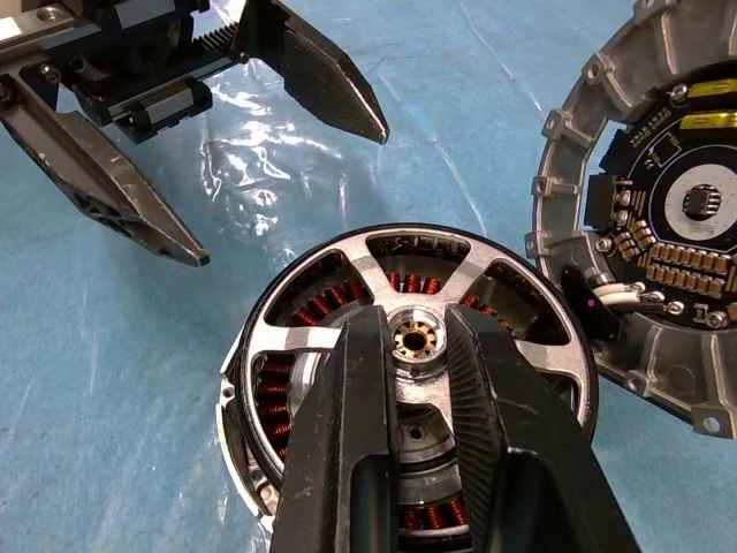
**What distance separates the spot at (92, 519) from the camera?**
0.129 m

**The spot at (499, 475) and the spot at (287, 85): how much farther off is the second one?**
0.115 m

**Is the spot at (703, 363) nearer than 0.04 m to the camera or not? (yes/no)**
no

**farther from camera: the spot at (58, 230) than the spot at (153, 366)? (yes/no)**
yes

**The spot at (100, 31) is how far from the camera?**
0.138 m

**How far does the spot at (703, 363) sit from the spot at (92, 519)?**
0.160 m

**Estimate the real-world distance between the spot at (499, 475) and the spot at (58, 230).**
0.205 m

